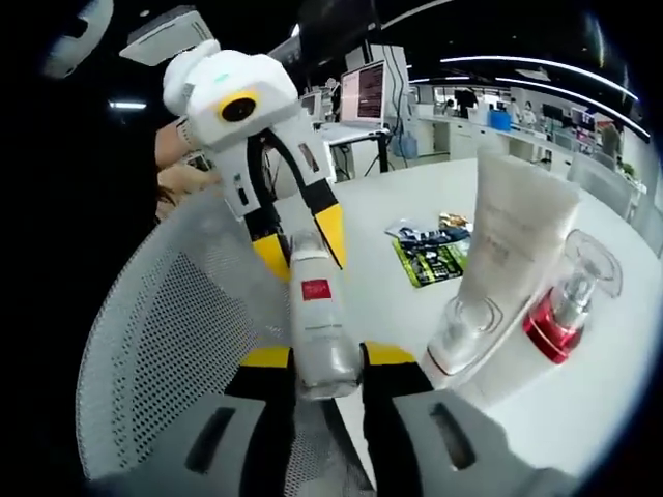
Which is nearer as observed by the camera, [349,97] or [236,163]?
[236,163]

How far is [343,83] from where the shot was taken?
0.708m

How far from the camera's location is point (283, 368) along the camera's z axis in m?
0.078

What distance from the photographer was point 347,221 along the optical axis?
41.9cm

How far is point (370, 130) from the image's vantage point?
1.912ft

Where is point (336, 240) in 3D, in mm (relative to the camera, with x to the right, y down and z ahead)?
(5, -5, 159)

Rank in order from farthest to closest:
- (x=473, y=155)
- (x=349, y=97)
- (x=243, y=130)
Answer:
1. (x=473, y=155)
2. (x=349, y=97)
3. (x=243, y=130)

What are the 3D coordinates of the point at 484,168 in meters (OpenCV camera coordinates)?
(0.077, -0.040, 0.083)

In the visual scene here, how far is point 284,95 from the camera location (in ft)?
0.375

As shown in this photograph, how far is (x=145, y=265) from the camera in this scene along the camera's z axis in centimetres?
12.8

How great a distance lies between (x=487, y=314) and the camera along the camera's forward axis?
82mm

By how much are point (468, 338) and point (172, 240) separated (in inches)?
9.27

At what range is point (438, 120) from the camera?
2.494 meters

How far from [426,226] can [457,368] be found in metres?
0.305

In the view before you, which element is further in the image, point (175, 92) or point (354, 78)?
point (354, 78)

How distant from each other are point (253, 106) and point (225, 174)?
6.2 centimetres

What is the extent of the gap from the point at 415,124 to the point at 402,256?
135.85 inches
